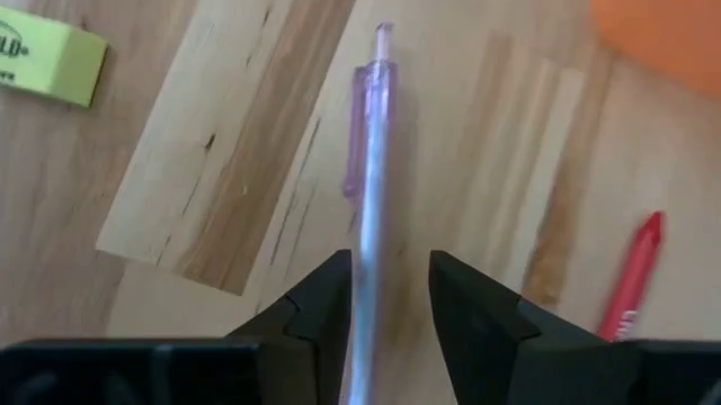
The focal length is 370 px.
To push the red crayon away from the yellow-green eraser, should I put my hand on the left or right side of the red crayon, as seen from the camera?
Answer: left
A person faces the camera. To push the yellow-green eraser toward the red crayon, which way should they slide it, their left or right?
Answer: left
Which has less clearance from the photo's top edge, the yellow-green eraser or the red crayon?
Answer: the yellow-green eraser
